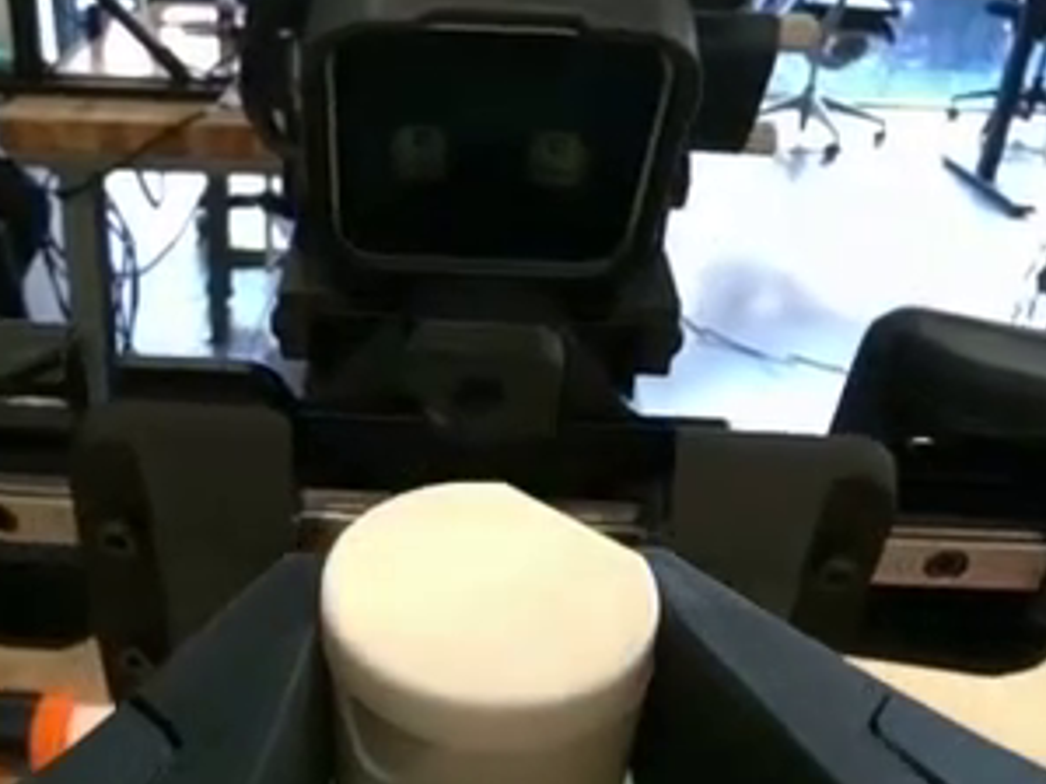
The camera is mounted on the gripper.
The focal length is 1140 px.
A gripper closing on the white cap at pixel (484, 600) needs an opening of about 27 mm.
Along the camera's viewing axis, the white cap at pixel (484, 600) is 89 mm out.
